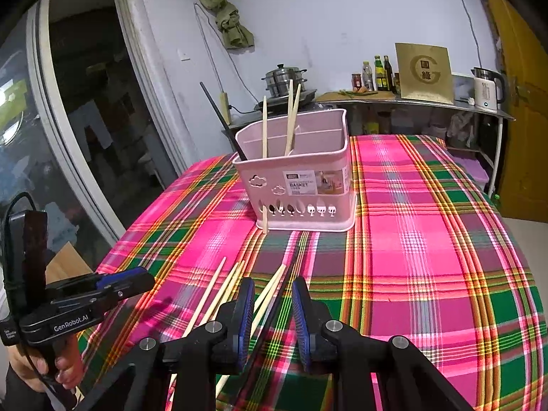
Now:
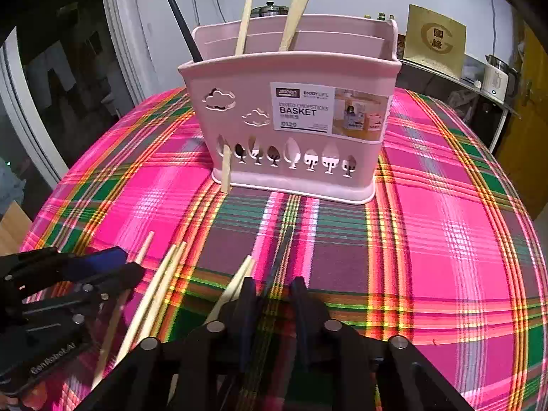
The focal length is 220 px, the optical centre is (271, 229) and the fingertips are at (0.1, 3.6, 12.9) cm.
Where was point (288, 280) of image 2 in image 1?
[301, 274]
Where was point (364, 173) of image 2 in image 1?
[342, 213]
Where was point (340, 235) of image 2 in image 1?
[330, 248]
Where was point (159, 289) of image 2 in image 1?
[228, 285]
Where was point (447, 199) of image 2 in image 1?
[407, 218]
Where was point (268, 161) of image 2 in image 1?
[288, 213]
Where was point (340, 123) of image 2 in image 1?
[320, 188]
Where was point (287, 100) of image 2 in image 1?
[292, 180]
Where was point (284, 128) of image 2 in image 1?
[294, 194]
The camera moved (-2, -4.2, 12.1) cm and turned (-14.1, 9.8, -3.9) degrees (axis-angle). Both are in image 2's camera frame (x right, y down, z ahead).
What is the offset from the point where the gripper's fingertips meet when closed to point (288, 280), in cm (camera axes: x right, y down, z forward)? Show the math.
Same point in image 1: (301, 274)
Lens distortion: small
Without the rotation = (301, 274) rotated by (14.1, -9.8, 3.9) degrees = (262, 220)
Disparity in y = 220 - 280 = -60 px
Pixels from centre = 220 - 229 = -9 px
Depth = (focal length * move down - pixels from centre * move ahead) / disparity = (220 * (-4.2) - (-9) * 12.1) / (-60) = (-924 - (-108.9)) / (-60) = -815.1 / (-60) = 13.6 cm
Right of the camera = (x - centre x) * depth / focal length = (288 - 271) * 13.6 / 220 = 1.1 cm
Down from the camera = (y - centre y) * depth / focal length = (280 - 229) * 13.6 / 220 = 3.2 cm
From the fingertips = (right, down, depth) - fingertips = (1.1, 3.2, 13.6) - (0.1, 3.6, 12.9) = (1.0, -0.4, 0.7) cm
If I closed now, would that point be between the fingertips? maybe
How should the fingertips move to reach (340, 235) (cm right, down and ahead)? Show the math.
Same point in image 1: (330, 248)
Lens distortion: small
Without the rotation = (330, 248) rotated by (14.1, -9.8, 3.9) degrees = (292, 196)
Disparity in x = 292 - 340 = -48 px
Pixels from centre = 292 - 271 = 21 px
Depth = (focal length * move right - pixels from centre * move ahead) / disparity = (220 * (-2) - 21 * 12.1) / (-48) = (-440 - 254.1) / (-48) = -694.1 / (-48) = 14.5 cm
Right of the camera ≈ 4.7 cm
Down from the camera ≈ 0.4 cm
From the fingertips = (right, down, depth) - fingertips = (4.7, 0.4, 14.5) - (0.1, 3.6, 12.9) = (4.6, -3.2, 1.6) cm
If I closed now, would that point be between the fingertips? no
